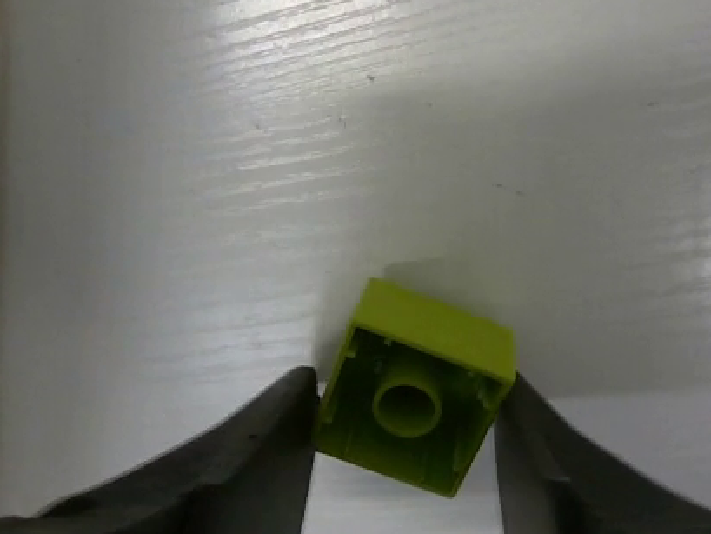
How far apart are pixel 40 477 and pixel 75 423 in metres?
0.02

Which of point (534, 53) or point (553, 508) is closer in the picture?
point (553, 508)

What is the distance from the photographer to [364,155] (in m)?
0.13

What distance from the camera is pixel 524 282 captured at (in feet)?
0.45

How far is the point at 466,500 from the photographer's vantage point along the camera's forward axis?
0.526 feet

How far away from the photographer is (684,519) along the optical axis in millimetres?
67

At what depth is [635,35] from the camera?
4.52 inches

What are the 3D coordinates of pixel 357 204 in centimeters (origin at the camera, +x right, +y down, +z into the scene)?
(0.1, -1.2, 13.7)

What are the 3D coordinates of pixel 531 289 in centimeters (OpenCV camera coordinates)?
(3.6, 0.5, 13.6)

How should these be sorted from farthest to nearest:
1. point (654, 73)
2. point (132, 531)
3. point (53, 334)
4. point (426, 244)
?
point (53, 334)
point (426, 244)
point (654, 73)
point (132, 531)

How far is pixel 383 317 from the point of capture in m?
0.13

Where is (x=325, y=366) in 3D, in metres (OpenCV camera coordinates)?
(-0.006, 0.022, 0.153)

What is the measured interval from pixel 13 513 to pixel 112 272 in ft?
0.28

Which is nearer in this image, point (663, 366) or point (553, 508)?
point (553, 508)

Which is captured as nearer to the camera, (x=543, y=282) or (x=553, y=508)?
(x=553, y=508)

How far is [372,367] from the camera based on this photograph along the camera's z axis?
0.14m

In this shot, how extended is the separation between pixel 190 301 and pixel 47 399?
4.9 cm

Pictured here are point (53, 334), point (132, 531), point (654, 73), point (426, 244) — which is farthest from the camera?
point (53, 334)

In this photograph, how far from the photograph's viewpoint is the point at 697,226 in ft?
0.41

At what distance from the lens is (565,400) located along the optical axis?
0.475 ft

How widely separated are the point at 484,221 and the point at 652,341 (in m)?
0.04

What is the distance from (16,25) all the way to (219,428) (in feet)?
0.28
